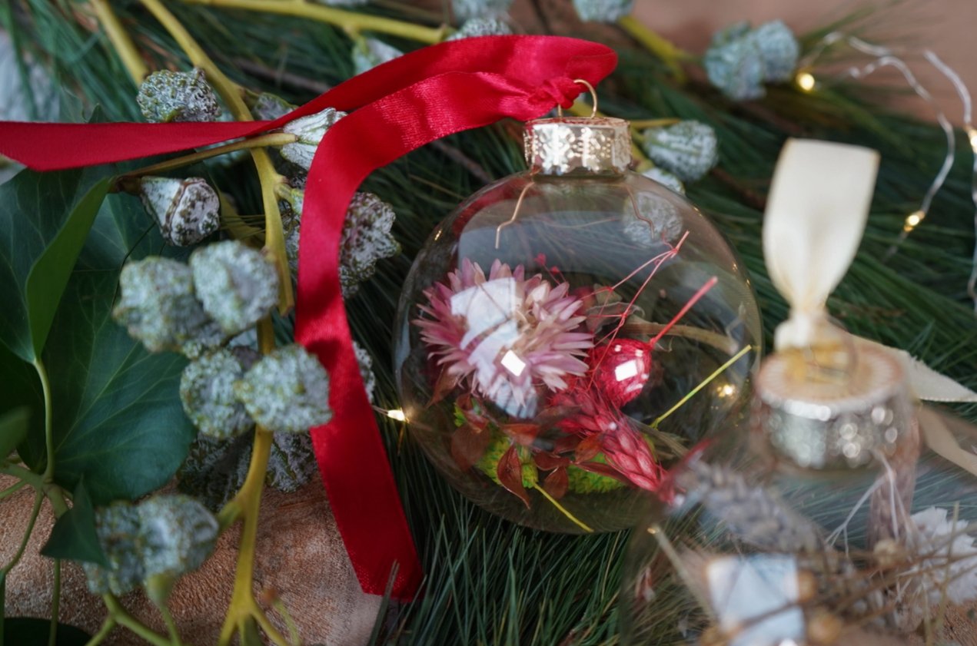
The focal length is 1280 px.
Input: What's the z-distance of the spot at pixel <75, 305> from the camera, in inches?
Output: Somewhere near 11.2 inches.
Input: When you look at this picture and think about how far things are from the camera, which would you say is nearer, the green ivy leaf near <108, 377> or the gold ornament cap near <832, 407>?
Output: The nearer one is the gold ornament cap.
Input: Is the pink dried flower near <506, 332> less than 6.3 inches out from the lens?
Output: no
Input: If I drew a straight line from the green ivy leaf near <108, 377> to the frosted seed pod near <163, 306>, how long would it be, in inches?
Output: Looks like 1.4 inches.
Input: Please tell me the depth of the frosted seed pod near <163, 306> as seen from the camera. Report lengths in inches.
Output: Roughly 10.0 inches from the viewpoint.
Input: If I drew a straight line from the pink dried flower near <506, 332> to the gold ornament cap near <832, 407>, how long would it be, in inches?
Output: Around 3.0 inches.
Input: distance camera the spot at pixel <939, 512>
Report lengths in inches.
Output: The spot at pixel <939, 512> sits about 10.2 inches away.
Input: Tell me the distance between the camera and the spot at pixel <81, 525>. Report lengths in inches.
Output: I'd estimate 9.8 inches.
